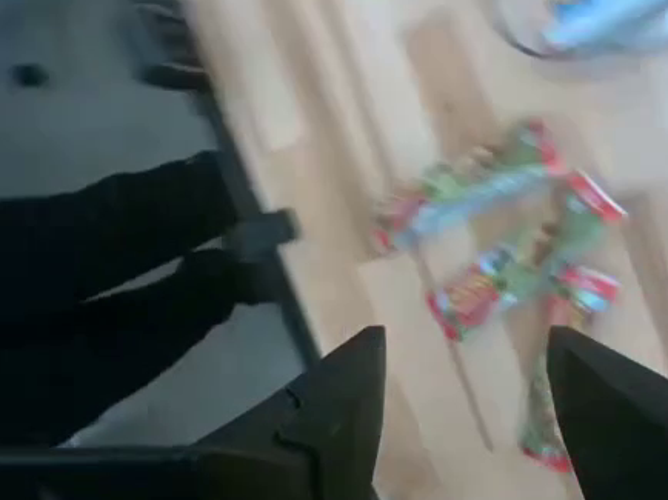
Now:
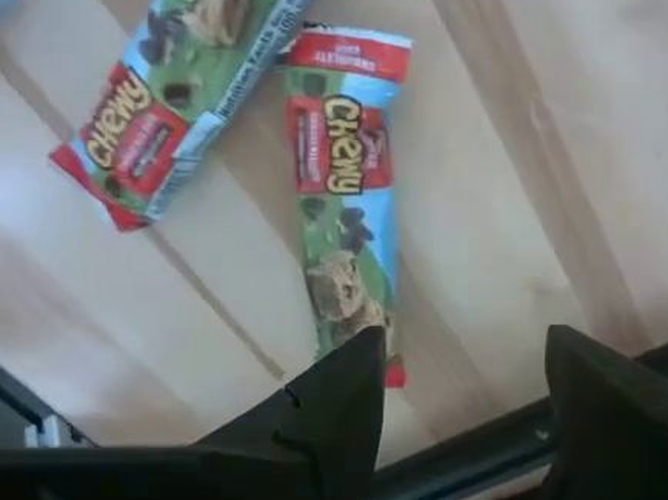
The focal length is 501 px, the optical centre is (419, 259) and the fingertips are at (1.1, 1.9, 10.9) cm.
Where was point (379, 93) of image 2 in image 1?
[598, 303]
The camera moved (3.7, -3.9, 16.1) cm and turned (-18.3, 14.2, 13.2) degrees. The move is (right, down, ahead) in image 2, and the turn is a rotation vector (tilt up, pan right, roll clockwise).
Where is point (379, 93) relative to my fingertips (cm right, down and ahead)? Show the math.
In image 1: (598, 303)
Lens distortion: small
Without the rotation = (598, 303) rotated by (18.3, -14.2, -13.2) degrees = (457, 116)
Disparity in x = 457 - 379 = 78 px
Pixels from centre = 457 - 419 = 38 px
Depth = (focal length × move right - pixels from centre × move ahead) / disparity = (501 × 3.7 - 38 × 16.1) / 78 = (1853.7 - 611.8) / 78 = 1241.9 / 78 = 15.9 cm
Right of the camera = (x - centre x) × depth / focal length = (379 - 419) × 15.9 / 501 = -1.3 cm
Down from the camera = (y - centre y) × depth / focal length = (93 - 259) × 15.9 / 501 = -5.3 cm
From the fingertips = (right, down, depth) - fingertips = (-1.3, -5.3, 15.9) - (1.1, 1.9, 10.9) = (-2.4, -7.2, 5.0) cm
Would the fingertips close on that exact spot? no
